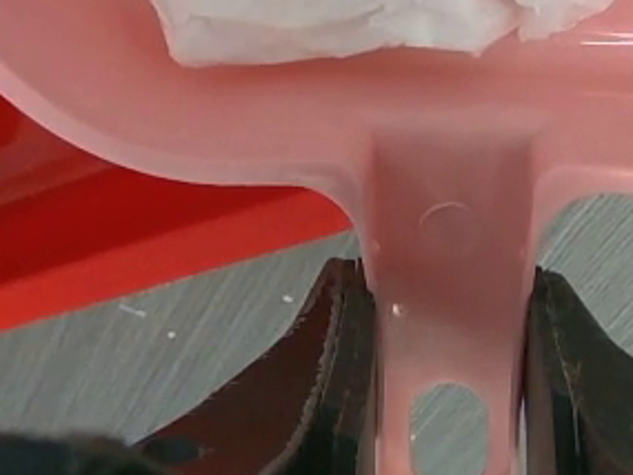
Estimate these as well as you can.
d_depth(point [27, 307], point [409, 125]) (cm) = 14.1
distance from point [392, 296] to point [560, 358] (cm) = 3.5
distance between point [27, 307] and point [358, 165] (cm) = 16.7
